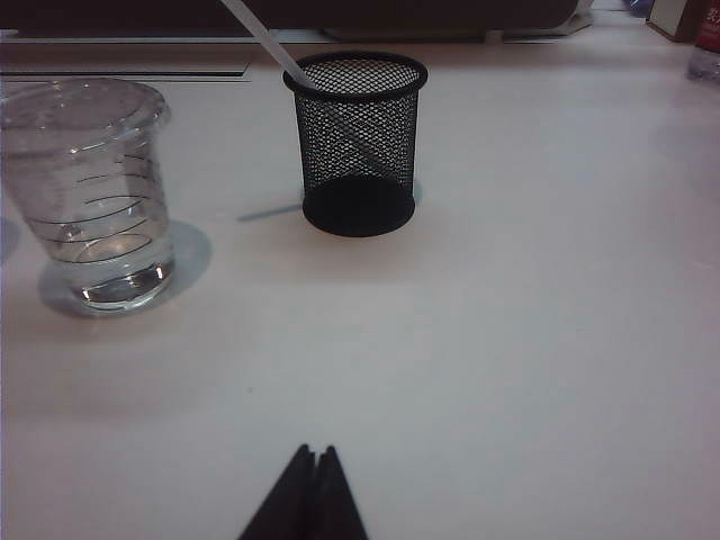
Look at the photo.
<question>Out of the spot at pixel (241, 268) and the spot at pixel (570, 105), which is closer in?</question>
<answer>the spot at pixel (241, 268)</answer>
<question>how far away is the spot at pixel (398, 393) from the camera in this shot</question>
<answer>approximately 251 mm</answer>
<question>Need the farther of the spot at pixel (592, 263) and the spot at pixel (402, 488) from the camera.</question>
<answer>the spot at pixel (592, 263)</answer>
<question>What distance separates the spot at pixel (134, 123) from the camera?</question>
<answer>approximately 240 mm</answer>
